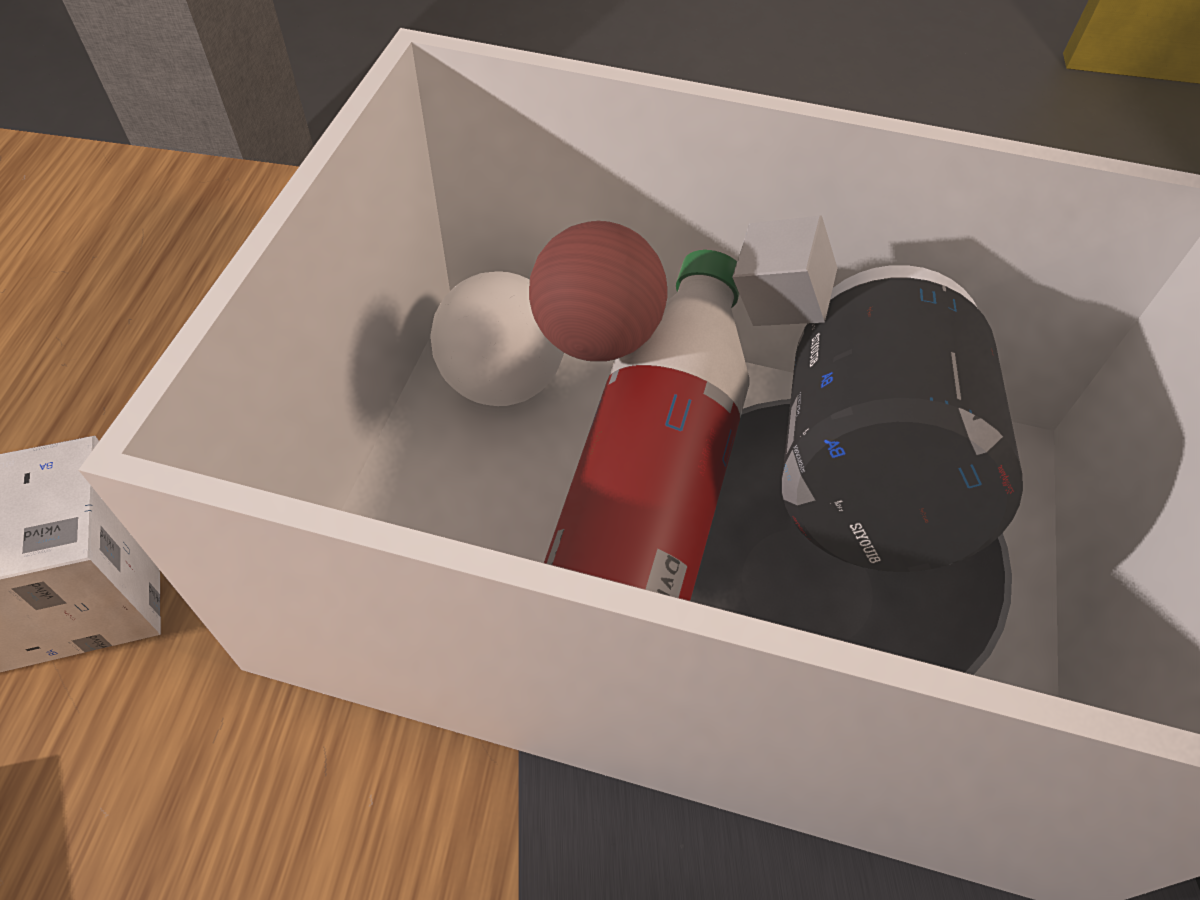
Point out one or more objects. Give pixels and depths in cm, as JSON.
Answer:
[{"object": "bottle", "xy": [660, 443], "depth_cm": 35.9}, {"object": "block", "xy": [786, 271], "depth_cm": 37.0}]

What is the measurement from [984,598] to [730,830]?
6.06 inches

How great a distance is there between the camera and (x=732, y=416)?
0.381 metres

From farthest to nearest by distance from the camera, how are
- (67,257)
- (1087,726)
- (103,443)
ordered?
(67,257), (103,443), (1087,726)

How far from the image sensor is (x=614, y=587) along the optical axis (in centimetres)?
26.4

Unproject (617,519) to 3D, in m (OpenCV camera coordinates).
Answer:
(0.007, 0.027, 0.346)

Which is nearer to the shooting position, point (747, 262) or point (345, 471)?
point (747, 262)

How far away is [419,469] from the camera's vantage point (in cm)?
48.5

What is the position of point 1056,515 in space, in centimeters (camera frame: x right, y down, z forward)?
(24.1, 3.5, 47.7)

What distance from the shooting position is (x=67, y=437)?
49.5 cm

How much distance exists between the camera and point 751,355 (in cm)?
52.7

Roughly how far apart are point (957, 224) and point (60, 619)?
0.442 m

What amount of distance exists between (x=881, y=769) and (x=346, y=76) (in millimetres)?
2007

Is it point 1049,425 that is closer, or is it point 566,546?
point 566,546

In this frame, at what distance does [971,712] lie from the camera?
250mm

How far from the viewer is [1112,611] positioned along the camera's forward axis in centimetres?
38.9

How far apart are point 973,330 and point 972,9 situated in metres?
2.217

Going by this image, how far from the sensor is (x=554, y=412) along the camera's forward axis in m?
0.509
